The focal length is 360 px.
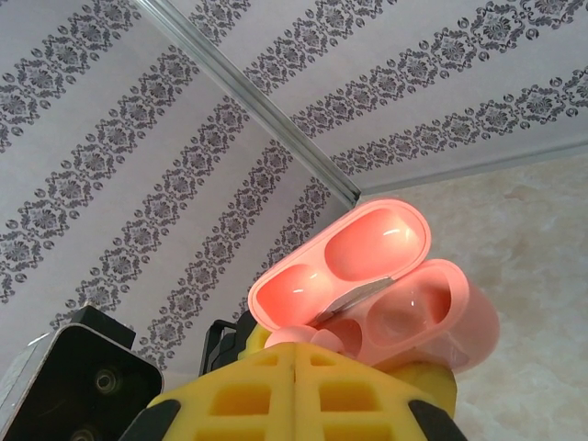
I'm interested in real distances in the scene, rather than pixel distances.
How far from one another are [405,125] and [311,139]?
0.764 ft

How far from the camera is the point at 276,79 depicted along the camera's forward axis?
2.351 ft

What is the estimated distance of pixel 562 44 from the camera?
0.432 meters

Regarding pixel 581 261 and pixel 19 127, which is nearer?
pixel 581 261

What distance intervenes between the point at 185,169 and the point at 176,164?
1.7cm

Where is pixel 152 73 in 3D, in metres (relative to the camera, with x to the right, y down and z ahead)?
(-0.265, -0.282, 0.669)

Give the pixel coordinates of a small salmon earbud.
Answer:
[294, 339]

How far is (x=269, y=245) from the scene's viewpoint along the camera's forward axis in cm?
78.7

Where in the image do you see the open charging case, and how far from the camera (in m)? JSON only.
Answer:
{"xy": [418, 308], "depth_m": 0.095}

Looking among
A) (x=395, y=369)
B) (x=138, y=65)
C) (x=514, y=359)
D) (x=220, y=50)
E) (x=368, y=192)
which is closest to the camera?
(x=395, y=369)

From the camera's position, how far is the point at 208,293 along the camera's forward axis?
70.2cm

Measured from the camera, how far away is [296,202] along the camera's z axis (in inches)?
32.82

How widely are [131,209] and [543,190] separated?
0.651m

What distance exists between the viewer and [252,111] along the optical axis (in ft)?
2.555

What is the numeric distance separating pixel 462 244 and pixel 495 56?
0.873ft

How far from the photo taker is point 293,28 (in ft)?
1.953

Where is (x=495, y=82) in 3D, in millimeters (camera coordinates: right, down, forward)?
(287, -202, 509)

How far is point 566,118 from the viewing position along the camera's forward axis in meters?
0.503

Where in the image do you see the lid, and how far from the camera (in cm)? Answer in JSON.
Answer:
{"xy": [367, 243], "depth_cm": 10.1}

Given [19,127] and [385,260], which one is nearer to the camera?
[385,260]
